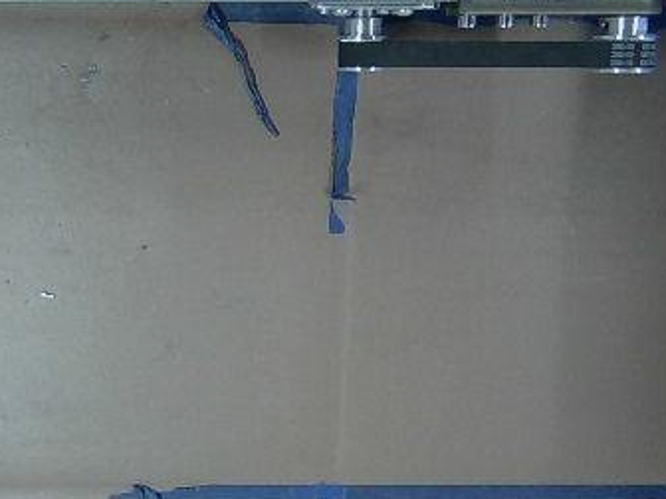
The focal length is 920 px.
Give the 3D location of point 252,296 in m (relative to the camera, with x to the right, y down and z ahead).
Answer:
(-0.039, 0.023, 0.449)

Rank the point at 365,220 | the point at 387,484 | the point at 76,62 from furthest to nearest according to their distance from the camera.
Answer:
the point at 387,484 > the point at 365,220 > the point at 76,62

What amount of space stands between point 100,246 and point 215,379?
87mm

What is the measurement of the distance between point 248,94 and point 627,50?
0.541 ft

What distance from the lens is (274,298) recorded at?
0.450 metres

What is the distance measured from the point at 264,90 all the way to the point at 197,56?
34 millimetres

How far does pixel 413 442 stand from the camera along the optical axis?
0.472 meters

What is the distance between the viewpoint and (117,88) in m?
0.422

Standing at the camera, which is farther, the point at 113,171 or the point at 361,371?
the point at 361,371

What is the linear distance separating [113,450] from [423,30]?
0.834 ft

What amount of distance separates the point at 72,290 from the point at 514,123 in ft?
0.740

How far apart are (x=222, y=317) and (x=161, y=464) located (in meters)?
0.084

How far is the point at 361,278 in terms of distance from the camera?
17.78 inches

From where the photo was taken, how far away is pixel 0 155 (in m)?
0.424

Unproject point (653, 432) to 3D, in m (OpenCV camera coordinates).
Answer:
(0.165, 0.095, 0.483)

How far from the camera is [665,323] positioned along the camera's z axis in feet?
1.543

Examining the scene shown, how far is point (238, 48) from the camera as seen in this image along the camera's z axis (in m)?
0.423

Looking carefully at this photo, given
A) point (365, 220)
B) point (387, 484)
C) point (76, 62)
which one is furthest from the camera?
point (387, 484)

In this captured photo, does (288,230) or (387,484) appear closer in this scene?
(288,230)

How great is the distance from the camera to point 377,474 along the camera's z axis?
47.5cm

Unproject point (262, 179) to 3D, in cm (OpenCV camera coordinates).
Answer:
(-3.3, -3.3, 43.7)

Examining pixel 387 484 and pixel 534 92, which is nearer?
pixel 534 92

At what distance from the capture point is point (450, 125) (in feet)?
1.442
